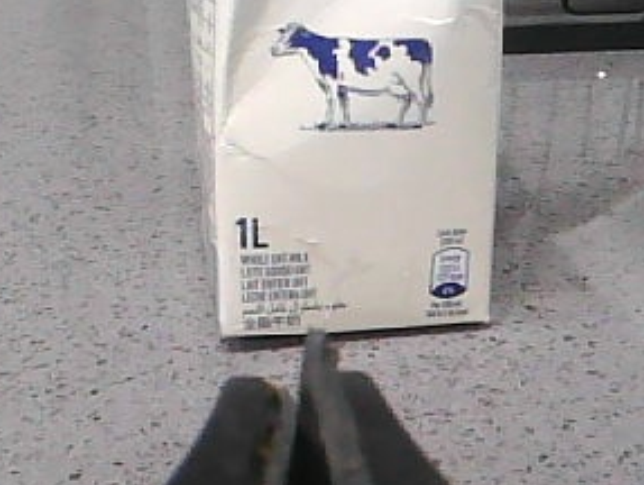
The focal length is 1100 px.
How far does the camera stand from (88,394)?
27.9 cm

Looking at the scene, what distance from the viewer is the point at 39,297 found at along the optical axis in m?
0.326

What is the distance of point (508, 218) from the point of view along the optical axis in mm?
371

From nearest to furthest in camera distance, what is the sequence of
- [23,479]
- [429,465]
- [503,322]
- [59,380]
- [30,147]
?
[429,465] < [23,479] < [59,380] < [503,322] < [30,147]

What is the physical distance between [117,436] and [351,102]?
0.321 feet

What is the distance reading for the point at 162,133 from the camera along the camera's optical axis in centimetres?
45.3

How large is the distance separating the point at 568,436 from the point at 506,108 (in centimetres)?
23.3

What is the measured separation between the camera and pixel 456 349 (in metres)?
0.296

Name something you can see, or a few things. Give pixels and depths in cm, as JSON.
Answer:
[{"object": "milk", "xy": [346, 23], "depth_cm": 26.0}]

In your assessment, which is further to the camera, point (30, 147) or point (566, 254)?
point (30, 147)

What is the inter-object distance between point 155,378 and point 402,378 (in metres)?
0.064

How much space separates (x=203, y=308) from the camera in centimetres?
31.8

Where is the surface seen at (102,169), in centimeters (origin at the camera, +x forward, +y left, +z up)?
(41.6, 8.4, 2.8)

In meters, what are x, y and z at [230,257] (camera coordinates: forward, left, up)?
(0.281, 0.024, -0.004)

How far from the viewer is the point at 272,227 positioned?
279 mm

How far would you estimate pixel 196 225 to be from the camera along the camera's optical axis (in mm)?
369

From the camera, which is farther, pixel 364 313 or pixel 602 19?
pixel 602 19

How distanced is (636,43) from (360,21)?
320mm
